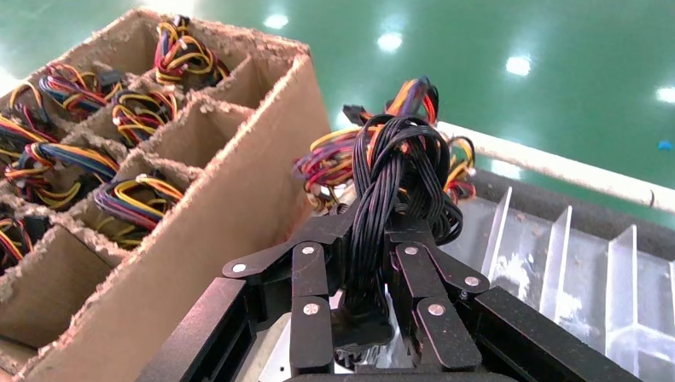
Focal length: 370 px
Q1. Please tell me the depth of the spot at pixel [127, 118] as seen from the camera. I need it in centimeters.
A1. 38.8 centimeters.

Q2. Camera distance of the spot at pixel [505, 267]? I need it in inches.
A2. 18.1 inches.

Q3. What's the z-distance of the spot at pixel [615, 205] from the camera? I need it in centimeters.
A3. 47.0 centimeters.

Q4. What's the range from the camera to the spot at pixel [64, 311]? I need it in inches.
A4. 13.4 inches.

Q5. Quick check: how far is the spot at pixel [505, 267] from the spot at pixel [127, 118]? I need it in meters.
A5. 0.466 meters.

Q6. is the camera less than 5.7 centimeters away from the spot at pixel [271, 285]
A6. No.

